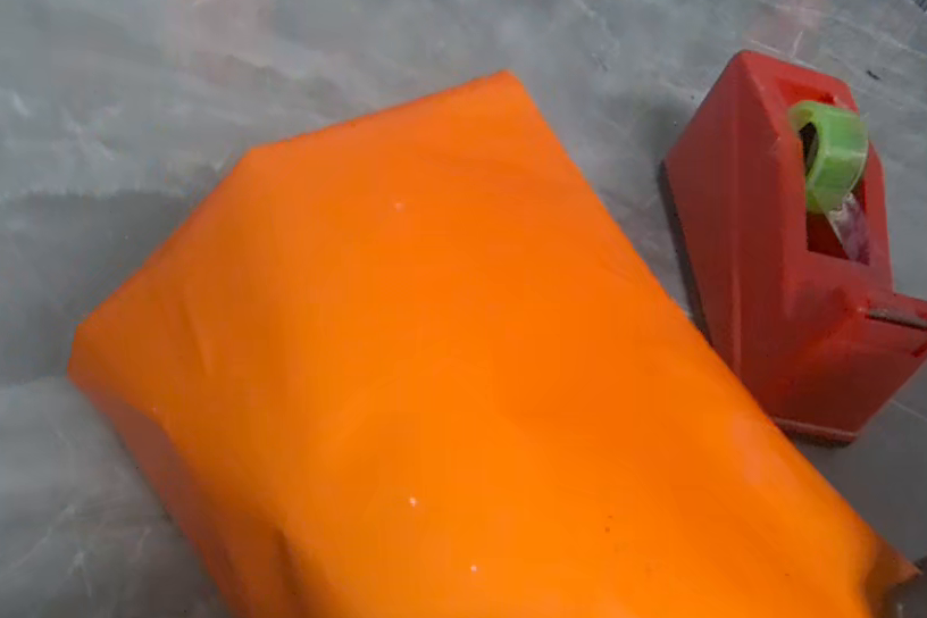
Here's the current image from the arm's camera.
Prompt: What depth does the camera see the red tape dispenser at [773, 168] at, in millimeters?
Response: 314 mm.

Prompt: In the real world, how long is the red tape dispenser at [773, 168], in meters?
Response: 0.160 m.

